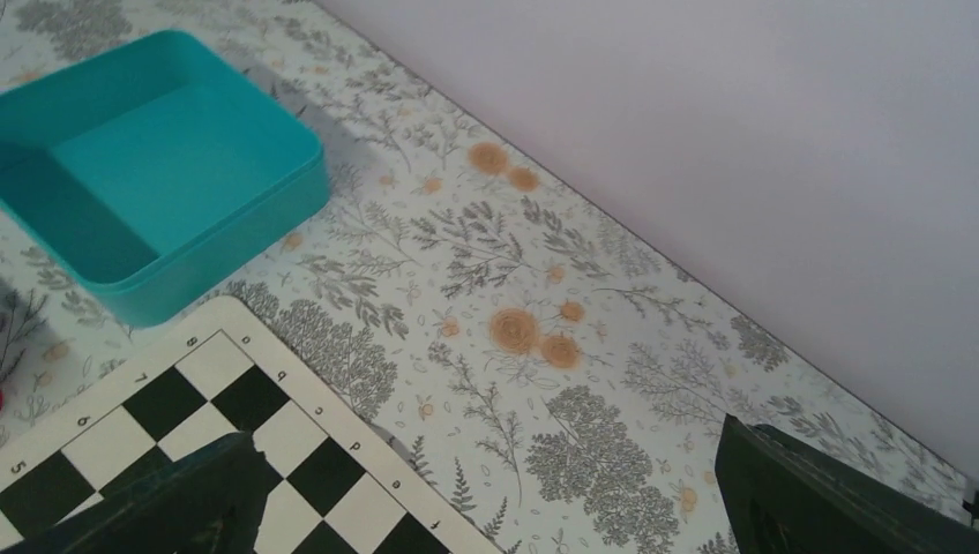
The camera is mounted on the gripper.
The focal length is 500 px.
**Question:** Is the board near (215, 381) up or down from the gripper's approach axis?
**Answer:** Down

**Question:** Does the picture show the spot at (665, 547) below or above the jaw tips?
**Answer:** Below

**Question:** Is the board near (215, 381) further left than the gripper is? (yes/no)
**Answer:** Yes

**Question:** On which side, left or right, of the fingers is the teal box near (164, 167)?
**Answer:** Left

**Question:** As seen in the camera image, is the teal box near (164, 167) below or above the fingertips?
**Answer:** Above

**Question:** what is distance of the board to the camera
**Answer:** 0.335 m

